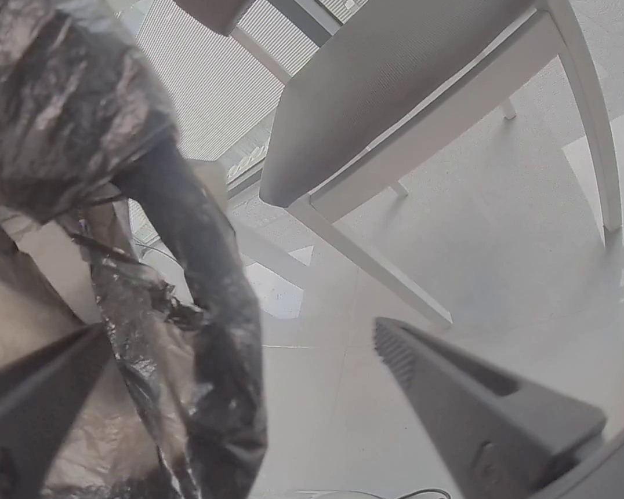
What's the distance to pixel x=472, y=1 from the camera position? -> about 19.5 cm
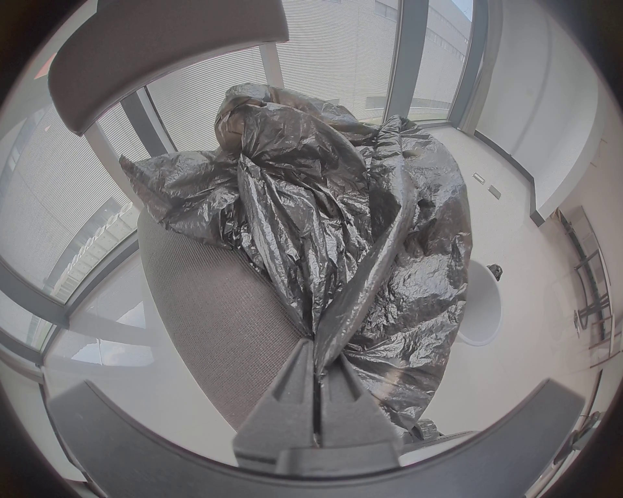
What's the distance to pixel x=414, y=117 from the camera position? -> about 121.6 cm
